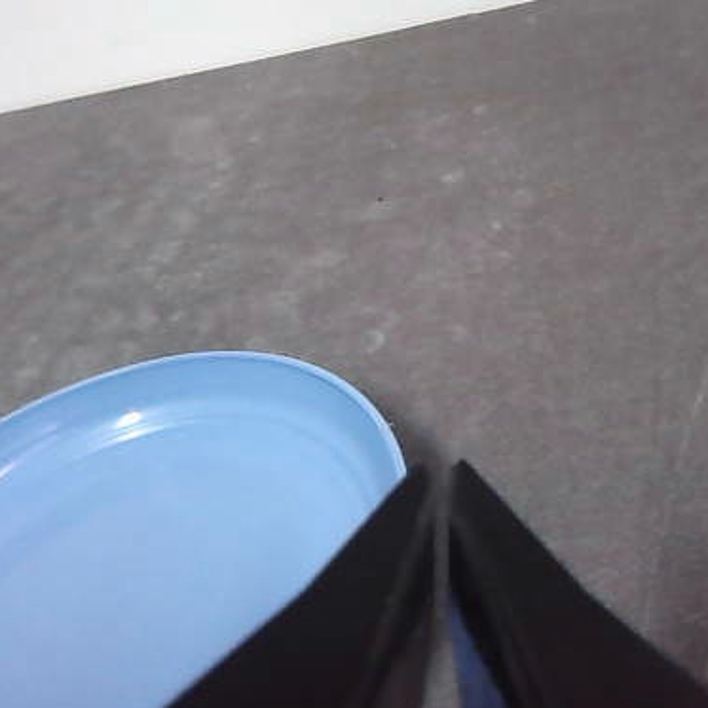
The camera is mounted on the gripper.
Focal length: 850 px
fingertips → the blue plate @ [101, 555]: 20.8 centimetres
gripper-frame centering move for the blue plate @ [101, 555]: 11.3 centimetres to the left; 11.6 centimetres down
